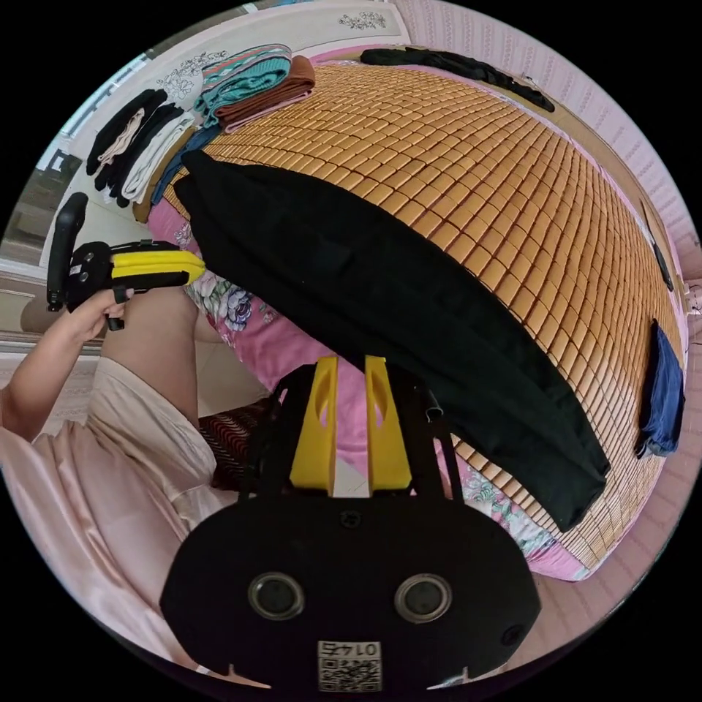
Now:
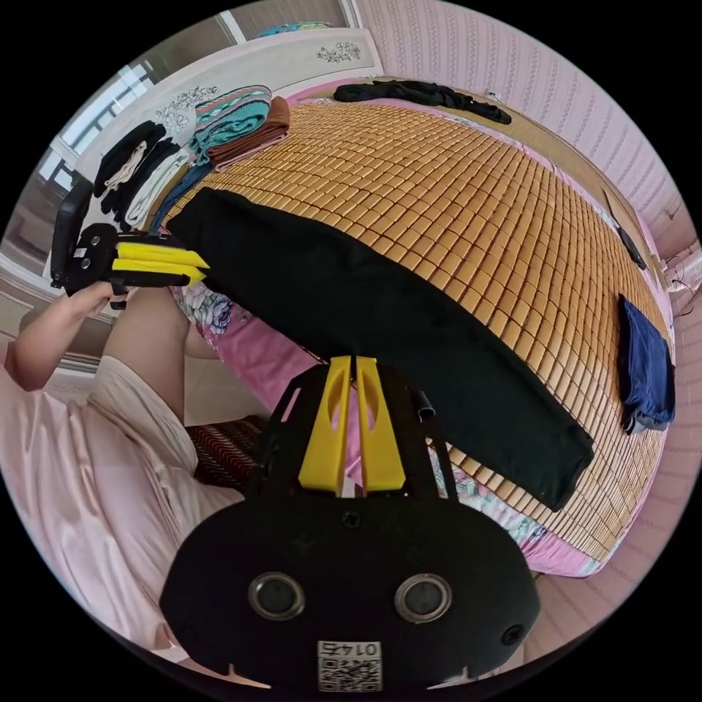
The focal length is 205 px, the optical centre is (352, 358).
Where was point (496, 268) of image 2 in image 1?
[562, 279]
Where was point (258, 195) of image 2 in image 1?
[280, 157]
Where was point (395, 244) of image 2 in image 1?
[461, 234]
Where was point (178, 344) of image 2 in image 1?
[186, 334]
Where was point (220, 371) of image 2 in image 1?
[232, 349]
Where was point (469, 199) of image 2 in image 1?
[533, 190]
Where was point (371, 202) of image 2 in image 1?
[427, 175]
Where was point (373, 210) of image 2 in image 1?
[430, 185]
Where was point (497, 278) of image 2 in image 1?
[563, 292]
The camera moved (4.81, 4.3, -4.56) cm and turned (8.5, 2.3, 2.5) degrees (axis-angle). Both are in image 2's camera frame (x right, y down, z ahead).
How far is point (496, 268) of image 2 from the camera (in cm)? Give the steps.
Match in image 1: (562, 279)
Lens distortion: too large to triangulate
Estimated depth: about 23.1 cm
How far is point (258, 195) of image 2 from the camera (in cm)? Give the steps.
Match in image 1: (280, 157)
Lens distortion: too large to triangulate
Estimated depth: about 30.2 cm
